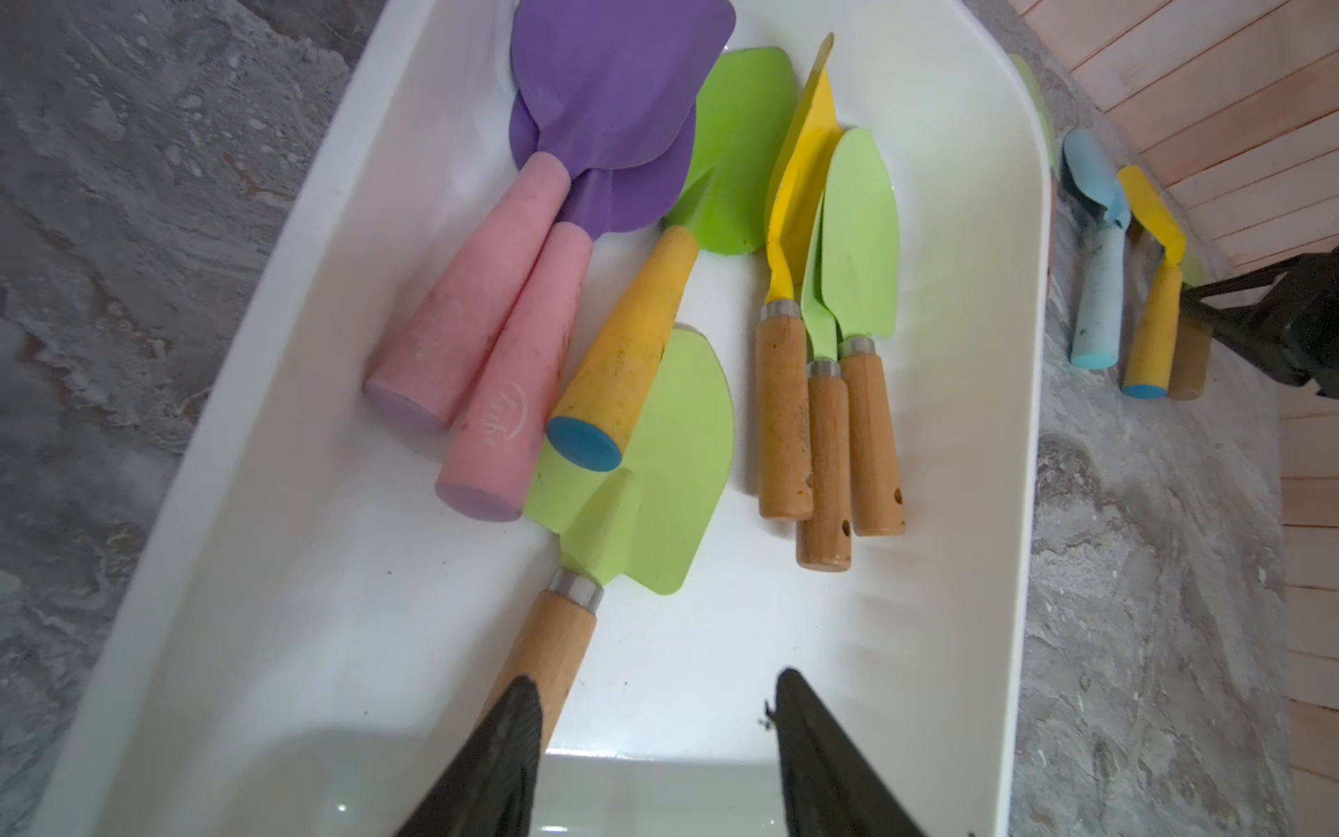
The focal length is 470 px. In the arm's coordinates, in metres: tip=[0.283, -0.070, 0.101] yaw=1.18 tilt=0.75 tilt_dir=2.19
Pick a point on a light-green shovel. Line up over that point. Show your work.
Light-green shovel: pixel (636, 472)
Spot straight below the gripper: (574, 624)
Gap right in the image ≈ 0.023 m
Gap up in the image ≈ 0.045 m
Image right, in the arm's axes = (cos(yaw), sin(yaw)) = (cos(1.18), sin(1.18)) = (0.381, 0.925)
Image up, in the arm's axes = (-sin(yaw), cos(yaw)) = (-0.925, 0.381)
Move = gap right × image right + gap up × image up = 0.023 × (0.381, 0.925) + 0.045 × (-0.925, 0.381) = (-0.033, 0.038) m
Target = tip + move = (0.283, -0.070) + (-0.033, 0.038) = (0.250, -0.032) m
Length of the move = √((-0.033)² + 0.038²) = 0.050 m
Lined up to begin with (within 0.02 m)? 0.050 ≥ 0.02, so no
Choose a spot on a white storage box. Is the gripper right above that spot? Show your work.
White storage box: pixel (1019, 507)
Spot straight below the gripper: (574, 624)
Gap right in the image ≈ 0.164 m
Gap up in the image ≈ 0.033 m
Image right, in the arm's axes = (cos(yaw), sin(yaw)) = (cos(1.18), sin(1.18)) = (0.381, 0.925)
Image up, in the arm's axes = (-sin(yaw), cos(yaw)) = (-0.925, 0.381)
Move = gap right × image right + gap up × image up = 0.164 × (0.381, 0.925) + 0.033 × (-0.925, 0.381) = (0.032, 0.164) m
Target = tip + move = (0.283, -0.070) + (0.032, 0.164) = (0.315, 0.094) m
Length of the move = √(0.032² + 0.164²) = 0.167 m
Lined up (within 0.02 m)? 0.167 ≥ 0.02, so no
